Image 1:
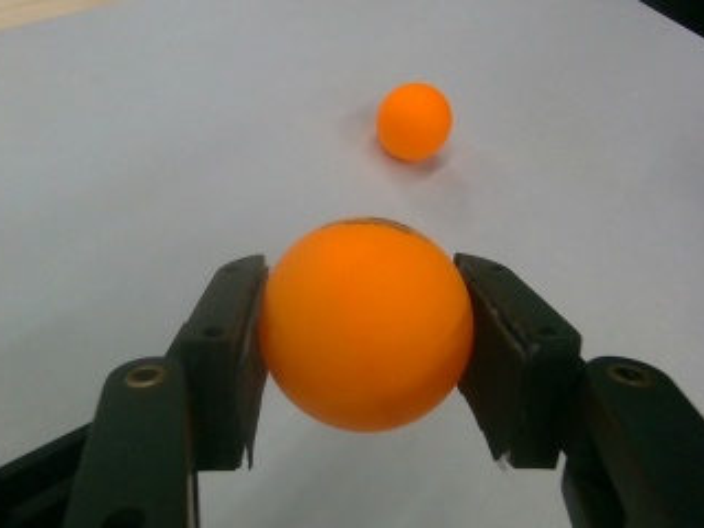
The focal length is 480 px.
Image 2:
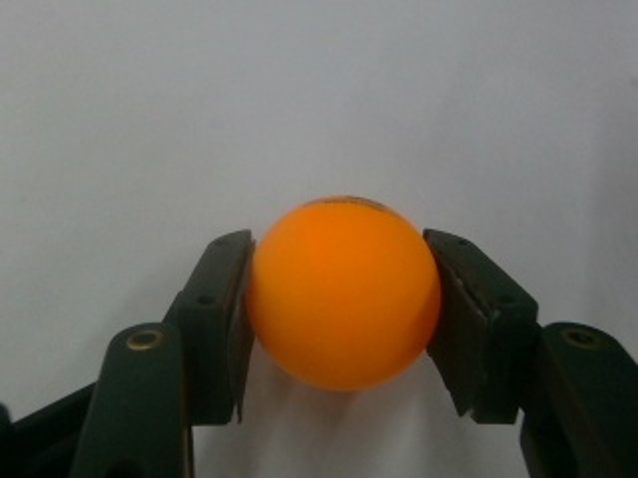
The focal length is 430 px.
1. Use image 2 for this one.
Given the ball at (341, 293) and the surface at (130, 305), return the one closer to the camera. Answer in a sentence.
When the ball at (341, 293) and the surface at (130, 305) are compared by distance to the camera, the closer is the ball at (341, 293).
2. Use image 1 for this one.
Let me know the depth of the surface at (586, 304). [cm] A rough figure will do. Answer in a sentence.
The camera is separated from the surface at (586, 304) by 25 centimeters.
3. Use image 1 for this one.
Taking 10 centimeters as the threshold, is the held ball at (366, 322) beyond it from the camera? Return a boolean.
False
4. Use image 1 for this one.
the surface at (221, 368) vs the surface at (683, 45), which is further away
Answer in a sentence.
Between the surface at (221, 368) and the surface at (683, 45), the one lying at greater depth is the surface at (683, 45).
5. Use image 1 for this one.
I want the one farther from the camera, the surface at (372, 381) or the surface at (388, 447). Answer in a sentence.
Looking at the surface at (372, 381) and the surface at (388, 447), the one further back is the surface at (388, 447).
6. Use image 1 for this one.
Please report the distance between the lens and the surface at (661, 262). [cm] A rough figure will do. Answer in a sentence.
The camera sees the surface at (661, 262) at a depth of 27 centimeters.
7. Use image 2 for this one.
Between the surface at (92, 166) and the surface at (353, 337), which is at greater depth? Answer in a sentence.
Out of the surface at (92, 166) and the surface at (353, 337), the one further from the camera is the surface at (92, 166).
